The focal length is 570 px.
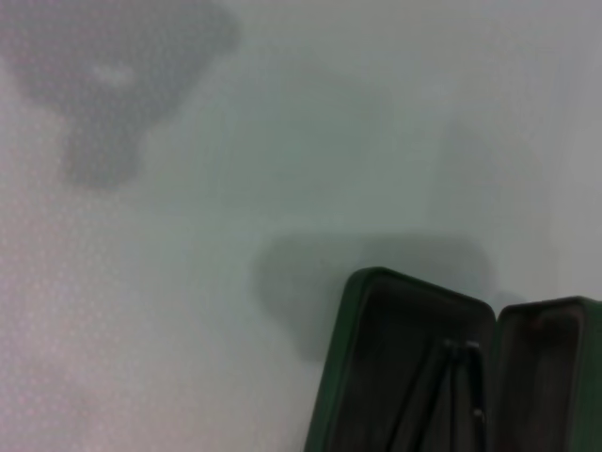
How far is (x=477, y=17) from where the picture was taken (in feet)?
0.835

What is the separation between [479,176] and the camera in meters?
0.246

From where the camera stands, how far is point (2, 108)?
6.77 inches

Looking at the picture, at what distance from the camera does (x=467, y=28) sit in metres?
0.252

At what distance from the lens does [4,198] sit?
0.557 ft

